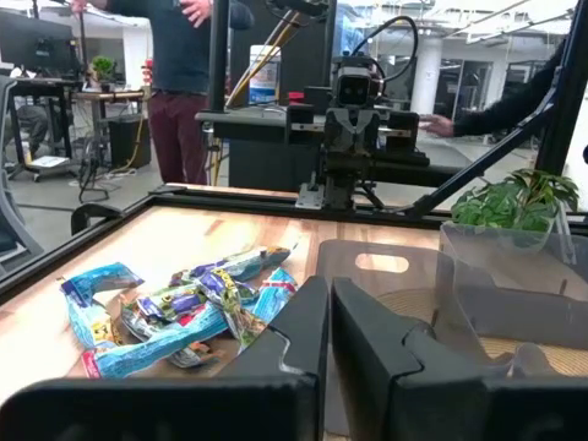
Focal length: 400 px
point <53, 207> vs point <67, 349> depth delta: 234.4cm
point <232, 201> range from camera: 80.5cm
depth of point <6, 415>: 3.5cm
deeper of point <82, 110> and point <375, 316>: point <82, 110>
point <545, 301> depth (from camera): 43.1cm
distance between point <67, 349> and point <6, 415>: 41.9cm
